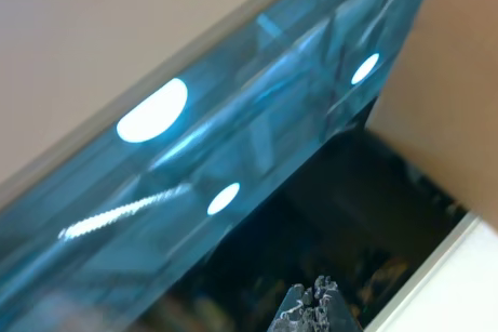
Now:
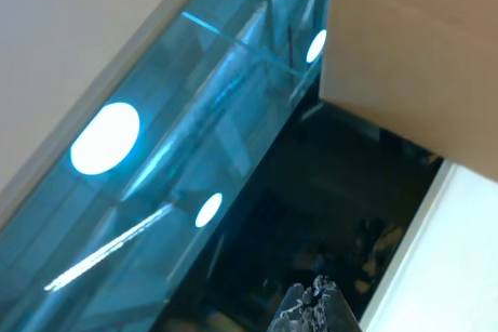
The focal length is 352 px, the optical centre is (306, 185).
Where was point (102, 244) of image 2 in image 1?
[118, 205]
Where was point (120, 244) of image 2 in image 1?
[135, 211]
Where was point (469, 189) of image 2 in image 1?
[486, 246]
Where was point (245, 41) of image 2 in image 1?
[300, 49]
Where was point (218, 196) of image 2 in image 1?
[235, 187]
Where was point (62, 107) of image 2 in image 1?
[132, 76]
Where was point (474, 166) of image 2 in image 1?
[497, 225]
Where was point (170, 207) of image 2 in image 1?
[188, 186]
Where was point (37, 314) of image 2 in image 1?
[42, 254]
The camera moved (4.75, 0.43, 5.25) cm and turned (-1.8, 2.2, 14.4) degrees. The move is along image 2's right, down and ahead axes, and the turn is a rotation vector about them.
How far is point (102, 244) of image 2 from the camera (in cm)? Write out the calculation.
Same point in image 1: (118, 205)
Lens distortion: small
Corrected for the turn = (118, 205) rotated by (1.8, -2.2, -14.4) degrees = (111, 243)
Disparity in x = 111 - 102 = 9 px, too small to triangulate
Estimated depth ~ 279.3 cm
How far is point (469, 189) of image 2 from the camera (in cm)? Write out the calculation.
Same point in image 1: (486, 246)
Lens distortion: small
Corrected for the turn = (486, 246) rotated by (1.8, -2.2, -14.4) degrees = (477, 190)
Disparity in x = 477 - 469 = 8 px, too small to triangulate
Estimated depth ~ 90.6 cm
